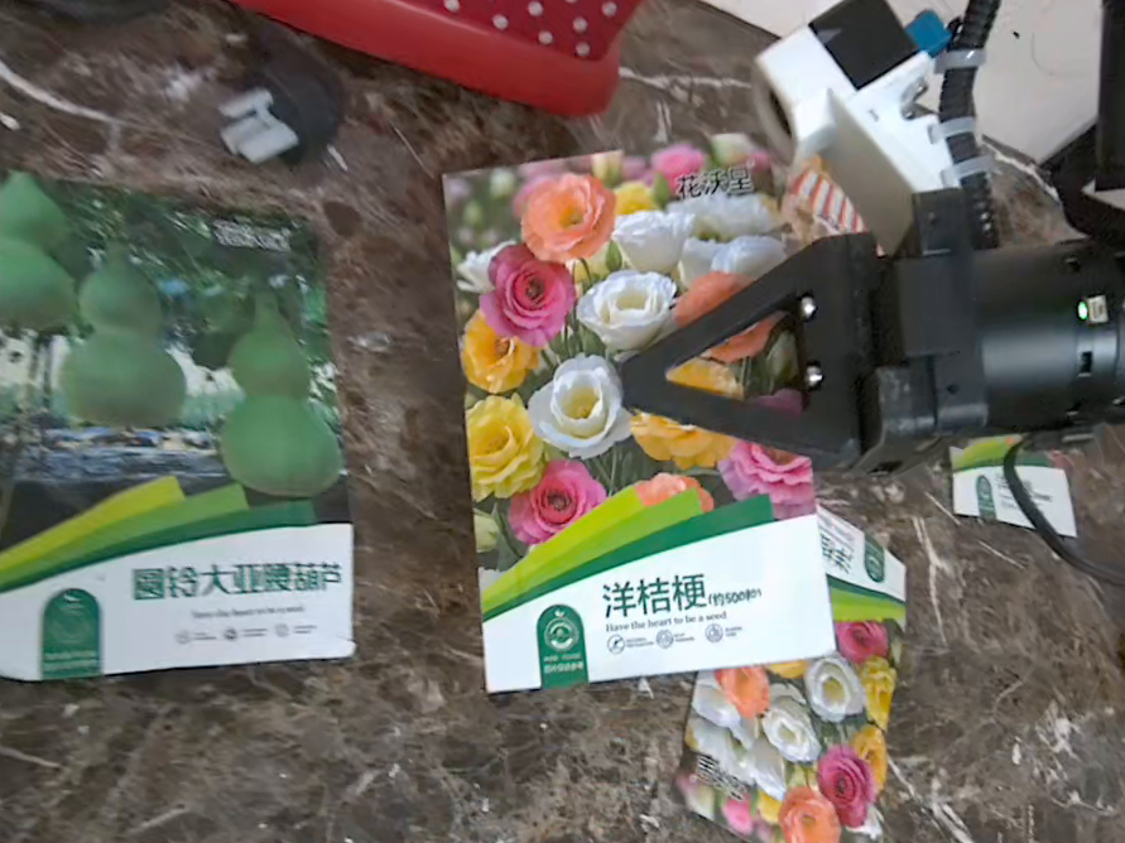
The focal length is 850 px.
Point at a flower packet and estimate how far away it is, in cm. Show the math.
Position in the image: (649, 557)
Edges: (626, 152), (671, 671)
Size in pixels = sqrt((671 - 626)^2 + (671 - 152)^2) = 521 px
Physical size: about 17.0 cm
Depth = focal length * physical size / size in pixels = 850 * 17.0 / 521 = 27.7 cm
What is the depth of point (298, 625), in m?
0.29
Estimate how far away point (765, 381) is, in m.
0.29
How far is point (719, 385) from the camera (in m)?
0.29
